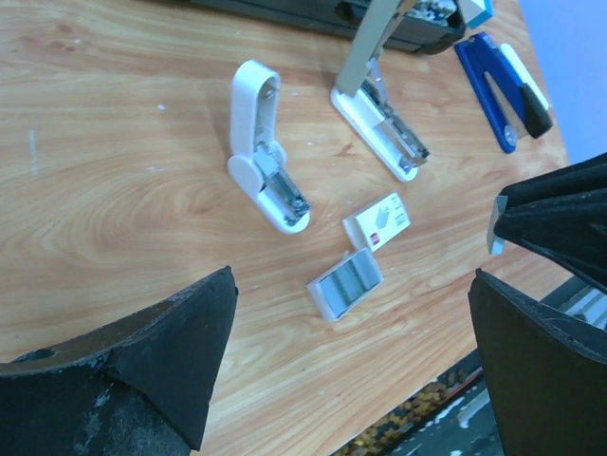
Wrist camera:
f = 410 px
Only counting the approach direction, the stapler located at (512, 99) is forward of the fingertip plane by 353 millimetres.
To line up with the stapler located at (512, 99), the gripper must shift right.
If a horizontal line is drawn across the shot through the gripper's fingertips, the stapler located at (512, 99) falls above it.
